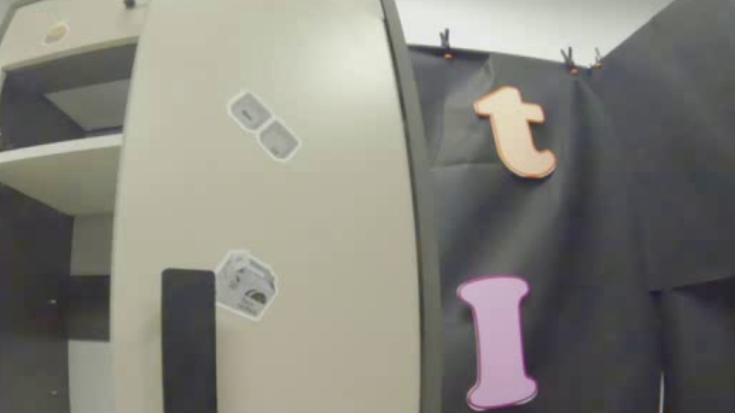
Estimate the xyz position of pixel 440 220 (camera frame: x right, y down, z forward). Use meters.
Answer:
(0.167, 0.033, 1.038)

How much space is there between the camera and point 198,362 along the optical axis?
247mm

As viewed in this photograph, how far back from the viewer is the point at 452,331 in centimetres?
94.2

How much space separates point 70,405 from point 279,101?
636mm

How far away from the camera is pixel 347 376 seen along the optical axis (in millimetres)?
333

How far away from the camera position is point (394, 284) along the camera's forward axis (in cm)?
38.8

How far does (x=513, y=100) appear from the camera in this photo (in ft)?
3.892

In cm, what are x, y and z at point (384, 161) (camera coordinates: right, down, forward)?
(1.7, -4.8, 42.4)

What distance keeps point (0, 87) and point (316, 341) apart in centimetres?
55.6

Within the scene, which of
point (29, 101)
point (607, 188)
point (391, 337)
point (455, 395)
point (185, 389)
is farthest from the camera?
point (607, 188)

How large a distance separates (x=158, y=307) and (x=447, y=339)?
78.8cm

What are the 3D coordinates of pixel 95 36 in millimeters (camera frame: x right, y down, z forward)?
(-327, -273, 477)

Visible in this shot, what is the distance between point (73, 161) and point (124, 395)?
37.8 cm

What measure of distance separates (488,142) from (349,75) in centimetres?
77.3

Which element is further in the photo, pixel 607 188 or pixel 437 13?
pixel 437 13

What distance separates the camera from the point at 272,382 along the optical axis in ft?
0.958

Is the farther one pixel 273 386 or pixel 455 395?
pixel 455 395

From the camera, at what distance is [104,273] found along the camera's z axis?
639mm

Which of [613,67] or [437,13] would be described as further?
[437,13]

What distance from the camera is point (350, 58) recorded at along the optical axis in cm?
44.0

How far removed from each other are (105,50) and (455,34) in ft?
3.445

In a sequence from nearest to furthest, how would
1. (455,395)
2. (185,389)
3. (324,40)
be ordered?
(185,389) < (324,40) < (455,395)

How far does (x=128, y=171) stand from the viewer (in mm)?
267
